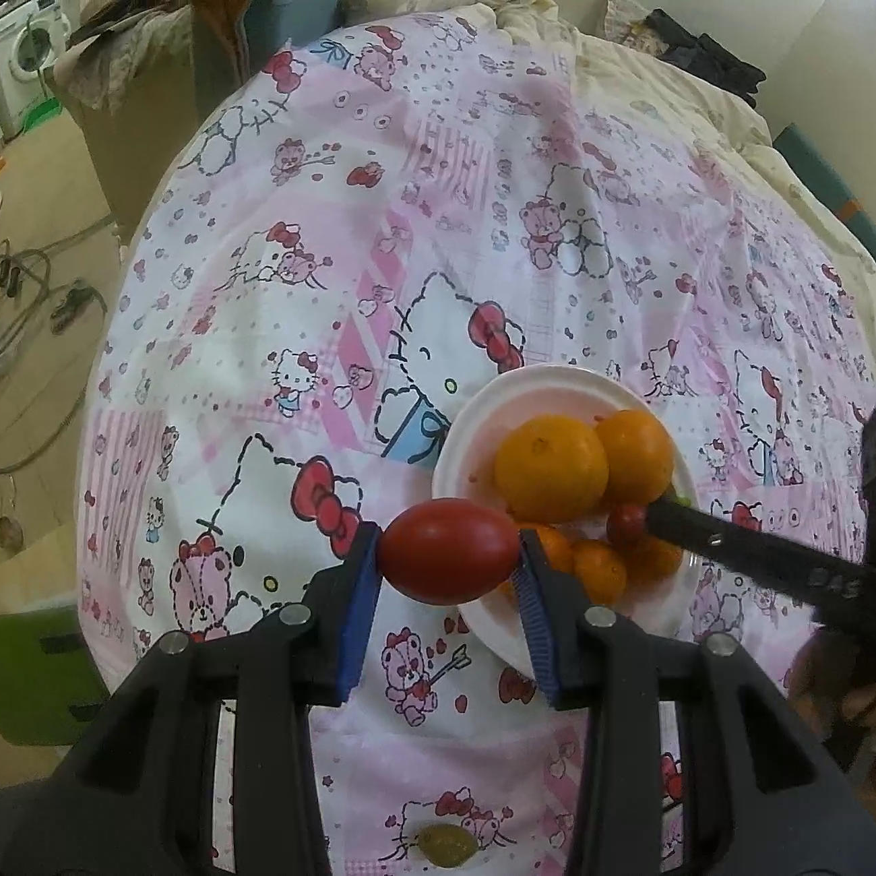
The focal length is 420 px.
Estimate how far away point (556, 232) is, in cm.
31.8
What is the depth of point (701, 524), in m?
0.148
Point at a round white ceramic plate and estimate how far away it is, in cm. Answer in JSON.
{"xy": [531, 391], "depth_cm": 25.3}
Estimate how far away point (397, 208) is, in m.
0.264
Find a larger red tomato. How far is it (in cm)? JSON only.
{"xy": [445, 552], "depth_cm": 10.3}
